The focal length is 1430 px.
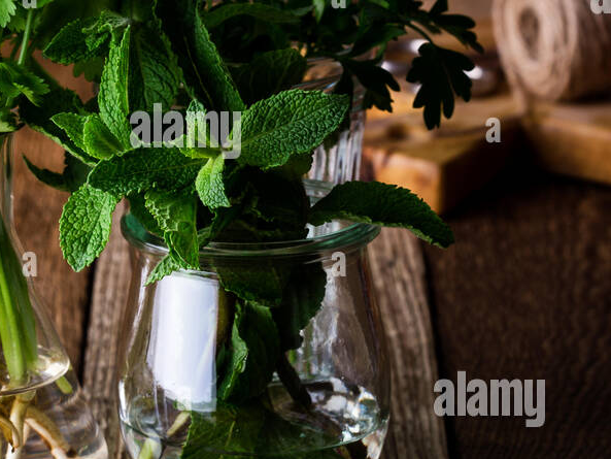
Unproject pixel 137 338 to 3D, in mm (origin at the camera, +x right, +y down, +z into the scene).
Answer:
(-71, 47, 606)

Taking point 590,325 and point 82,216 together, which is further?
point 590,325

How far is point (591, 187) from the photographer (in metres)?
1.08

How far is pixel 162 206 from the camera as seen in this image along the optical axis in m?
0.51

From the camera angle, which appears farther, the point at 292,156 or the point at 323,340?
the point at 323,340

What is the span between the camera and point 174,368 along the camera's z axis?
58 cm

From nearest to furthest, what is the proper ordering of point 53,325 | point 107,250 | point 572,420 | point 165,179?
1. point 165,179
2. point 53,325
3. point 572,420
4. point 107,250

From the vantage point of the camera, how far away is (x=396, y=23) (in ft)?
1.98

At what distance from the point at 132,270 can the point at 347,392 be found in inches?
4.2

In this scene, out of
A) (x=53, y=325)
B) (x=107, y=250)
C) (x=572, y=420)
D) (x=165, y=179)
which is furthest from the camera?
(x=107, y=250)

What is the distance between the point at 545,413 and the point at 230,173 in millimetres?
289

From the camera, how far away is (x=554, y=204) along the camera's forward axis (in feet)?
3.41

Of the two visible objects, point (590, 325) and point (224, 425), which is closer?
point (224, 425)

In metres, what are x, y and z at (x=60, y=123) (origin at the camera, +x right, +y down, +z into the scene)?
(-0.09, -0.04, 0.51)

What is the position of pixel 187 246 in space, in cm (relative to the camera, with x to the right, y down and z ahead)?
(-4, 1, 51)

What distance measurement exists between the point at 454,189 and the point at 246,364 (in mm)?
495

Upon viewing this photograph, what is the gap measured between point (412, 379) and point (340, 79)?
0.22 meters

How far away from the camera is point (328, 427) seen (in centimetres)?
61

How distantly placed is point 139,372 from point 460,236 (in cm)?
41

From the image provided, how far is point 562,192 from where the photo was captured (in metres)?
1.07

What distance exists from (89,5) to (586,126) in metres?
0.61

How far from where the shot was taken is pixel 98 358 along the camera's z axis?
2.57 ft

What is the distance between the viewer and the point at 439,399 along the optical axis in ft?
2.45
